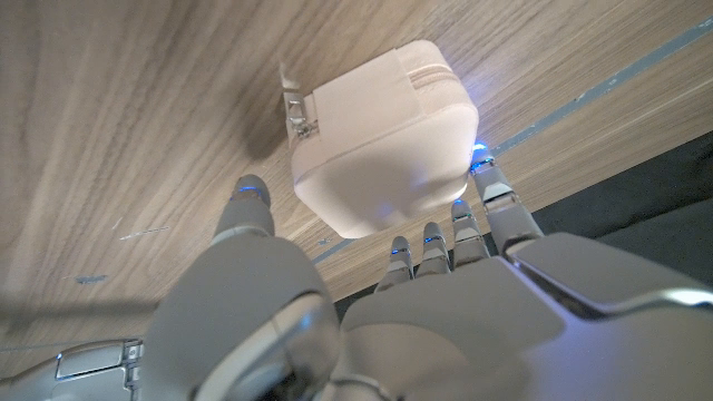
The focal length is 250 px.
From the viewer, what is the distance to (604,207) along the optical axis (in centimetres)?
43.6

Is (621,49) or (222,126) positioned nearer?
(222,126)

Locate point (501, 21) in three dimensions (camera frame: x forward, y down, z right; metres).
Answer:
(0.129, -0.092, 0.075)

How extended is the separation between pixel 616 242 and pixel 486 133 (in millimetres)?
415

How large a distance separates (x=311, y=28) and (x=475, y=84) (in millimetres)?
108

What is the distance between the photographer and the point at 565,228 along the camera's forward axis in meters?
0.460

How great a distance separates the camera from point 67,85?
0.104 meters

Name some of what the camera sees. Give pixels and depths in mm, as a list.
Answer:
- jewelry box (383, 140): 109 mm

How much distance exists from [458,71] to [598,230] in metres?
0.478

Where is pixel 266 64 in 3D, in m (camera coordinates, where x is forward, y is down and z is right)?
(0.117, -0.065, -0.043)

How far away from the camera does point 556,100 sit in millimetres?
193

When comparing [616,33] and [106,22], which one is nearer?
[106,22]

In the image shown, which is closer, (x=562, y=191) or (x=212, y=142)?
(x=212, y=142)

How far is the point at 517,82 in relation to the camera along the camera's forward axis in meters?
0.168

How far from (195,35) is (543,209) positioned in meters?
0.575

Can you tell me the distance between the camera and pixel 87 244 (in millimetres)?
193

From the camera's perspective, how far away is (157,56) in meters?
0.104

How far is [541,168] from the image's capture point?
28.9 centimetres
